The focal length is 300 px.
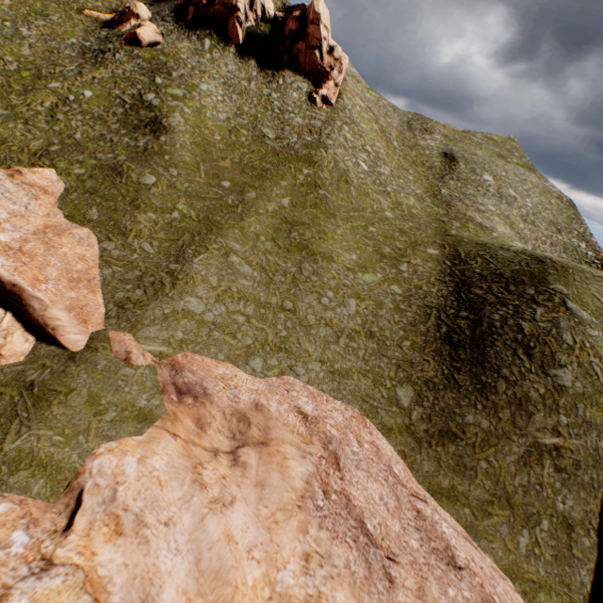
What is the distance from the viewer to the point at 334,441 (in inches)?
647

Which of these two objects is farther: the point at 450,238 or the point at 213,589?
the point at 450,238

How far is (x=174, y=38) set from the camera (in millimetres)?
37562

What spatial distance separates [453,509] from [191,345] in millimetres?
17930

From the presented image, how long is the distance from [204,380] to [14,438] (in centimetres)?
846

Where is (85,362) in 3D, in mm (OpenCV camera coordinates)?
(-11621, 3266, 16203)

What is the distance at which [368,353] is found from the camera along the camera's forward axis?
21844 mm

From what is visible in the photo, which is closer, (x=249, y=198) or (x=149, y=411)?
(x=149, y=411)

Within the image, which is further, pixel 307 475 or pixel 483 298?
pixel 483 298

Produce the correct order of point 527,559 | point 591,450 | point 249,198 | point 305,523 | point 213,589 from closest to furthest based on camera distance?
1. point 213,589
2. point 305,523
3. point 527,559
4. point 591,450
5. point 249,198

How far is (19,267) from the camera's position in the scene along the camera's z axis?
17734 millimetres

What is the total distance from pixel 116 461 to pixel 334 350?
13757 millimetres

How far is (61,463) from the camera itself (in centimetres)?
1357

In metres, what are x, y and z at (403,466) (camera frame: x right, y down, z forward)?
(6.03, 9.76, 17.80)

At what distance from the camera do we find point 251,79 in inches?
1540

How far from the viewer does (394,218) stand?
33750 mm

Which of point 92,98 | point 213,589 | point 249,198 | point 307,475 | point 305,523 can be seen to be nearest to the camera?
point 213,589

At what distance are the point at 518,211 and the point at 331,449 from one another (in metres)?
48.0

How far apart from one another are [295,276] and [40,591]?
65.3ft

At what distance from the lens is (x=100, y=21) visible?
4025 centimetres

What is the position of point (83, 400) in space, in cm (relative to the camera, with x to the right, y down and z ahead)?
(-1096, 500, 1516)

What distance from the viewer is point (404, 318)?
78.9 feet

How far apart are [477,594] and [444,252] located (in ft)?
81.0
